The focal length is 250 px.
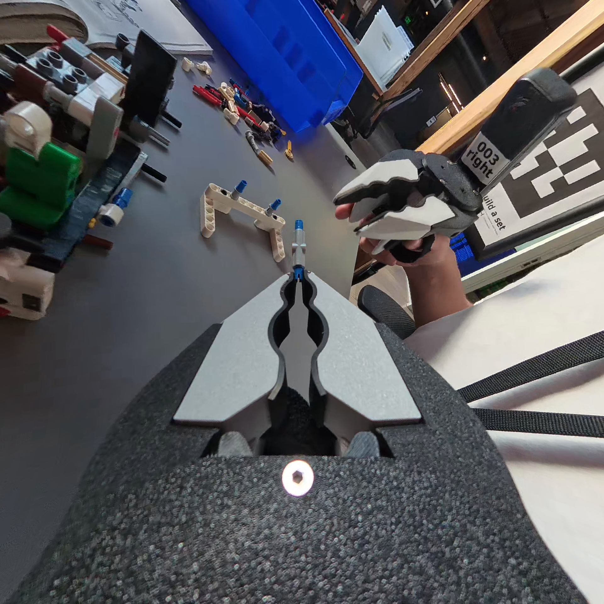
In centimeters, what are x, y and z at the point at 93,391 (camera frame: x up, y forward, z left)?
(-3.7, 10.6, 8.7)

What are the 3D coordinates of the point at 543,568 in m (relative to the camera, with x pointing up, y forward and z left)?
(-0.044, 0.042, -0.040)

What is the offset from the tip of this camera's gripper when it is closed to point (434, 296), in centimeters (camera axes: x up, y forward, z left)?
(-0.6, 20.9, -18.9)

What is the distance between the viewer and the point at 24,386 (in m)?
0.093

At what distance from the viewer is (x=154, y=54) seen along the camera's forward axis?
0.395 ft

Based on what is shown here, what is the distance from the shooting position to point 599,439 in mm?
162

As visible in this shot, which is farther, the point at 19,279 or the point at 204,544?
the point at 19,279

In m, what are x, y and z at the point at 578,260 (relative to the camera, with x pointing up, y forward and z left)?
(0.043, 0.260, -0.283)

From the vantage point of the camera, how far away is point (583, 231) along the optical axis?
1.681 m

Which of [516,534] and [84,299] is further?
[84,299]

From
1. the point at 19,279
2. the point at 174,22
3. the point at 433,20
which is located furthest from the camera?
the point at 433,20

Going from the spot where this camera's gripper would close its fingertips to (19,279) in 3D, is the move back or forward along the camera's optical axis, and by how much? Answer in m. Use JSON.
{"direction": "back", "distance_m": 0.071}

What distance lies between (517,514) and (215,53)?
476mm

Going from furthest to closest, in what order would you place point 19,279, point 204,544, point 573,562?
point 573,562, point 19,279, point 204,544

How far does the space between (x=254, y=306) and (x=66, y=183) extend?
0.078m

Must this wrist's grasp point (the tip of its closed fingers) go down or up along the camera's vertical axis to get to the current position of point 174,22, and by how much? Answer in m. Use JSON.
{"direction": "up", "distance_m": 0.291}

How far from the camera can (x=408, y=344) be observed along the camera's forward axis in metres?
0.338

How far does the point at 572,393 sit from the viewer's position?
184 millimetres

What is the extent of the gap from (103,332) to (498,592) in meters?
0.147

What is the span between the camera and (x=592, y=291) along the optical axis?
22.4 centimetres

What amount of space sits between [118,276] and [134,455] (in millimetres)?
106

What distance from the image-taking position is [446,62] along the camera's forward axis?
16.338 ft

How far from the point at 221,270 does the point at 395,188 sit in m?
0.169

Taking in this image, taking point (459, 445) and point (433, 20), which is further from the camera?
point (433, 20)

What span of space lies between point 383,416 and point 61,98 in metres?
0.166

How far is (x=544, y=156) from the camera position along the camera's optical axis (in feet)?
1.492

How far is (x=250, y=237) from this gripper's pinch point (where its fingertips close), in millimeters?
85
